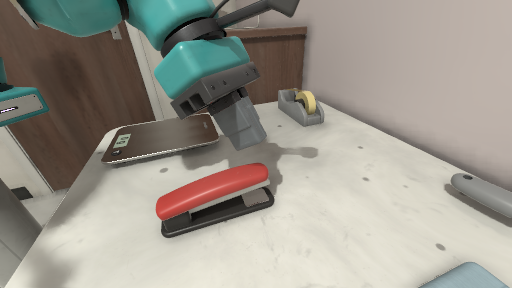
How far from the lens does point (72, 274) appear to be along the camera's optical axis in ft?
0.696

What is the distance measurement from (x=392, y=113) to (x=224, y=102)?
399 mm

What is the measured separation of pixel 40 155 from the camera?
1320mm

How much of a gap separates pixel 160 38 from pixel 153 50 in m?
1.299

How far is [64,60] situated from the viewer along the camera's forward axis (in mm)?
1147

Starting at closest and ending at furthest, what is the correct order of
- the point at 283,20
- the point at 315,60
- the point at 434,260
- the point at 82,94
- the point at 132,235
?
the point at 434,260, the point at 132,235, the point at 315,60, the point at 283,20, the point at 82,94

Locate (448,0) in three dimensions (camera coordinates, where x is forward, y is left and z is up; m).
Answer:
(0.313, -0.296, 0.221)

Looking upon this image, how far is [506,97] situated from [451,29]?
127mm

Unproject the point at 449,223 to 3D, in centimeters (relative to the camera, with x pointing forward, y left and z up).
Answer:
(24.4, -23.3, -9.6)

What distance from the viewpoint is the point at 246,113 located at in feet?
0.700

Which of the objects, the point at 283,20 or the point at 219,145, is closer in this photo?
the point at 219,145

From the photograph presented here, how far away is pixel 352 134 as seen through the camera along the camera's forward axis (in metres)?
0.449

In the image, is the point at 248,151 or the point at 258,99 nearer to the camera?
the point at 248,151

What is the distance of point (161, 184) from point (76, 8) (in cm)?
24.5

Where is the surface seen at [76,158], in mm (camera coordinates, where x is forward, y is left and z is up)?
(1400, 1237, -100)

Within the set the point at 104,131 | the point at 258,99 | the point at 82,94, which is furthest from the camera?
the point at 104,131

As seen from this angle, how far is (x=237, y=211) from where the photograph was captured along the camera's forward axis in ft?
0.869

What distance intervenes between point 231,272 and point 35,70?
1.602m

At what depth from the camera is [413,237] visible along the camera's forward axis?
0.757 feet

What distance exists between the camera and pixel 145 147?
0.404 metres

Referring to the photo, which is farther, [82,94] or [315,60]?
[82,94]

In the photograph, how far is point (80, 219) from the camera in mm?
276

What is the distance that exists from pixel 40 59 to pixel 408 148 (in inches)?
67.17
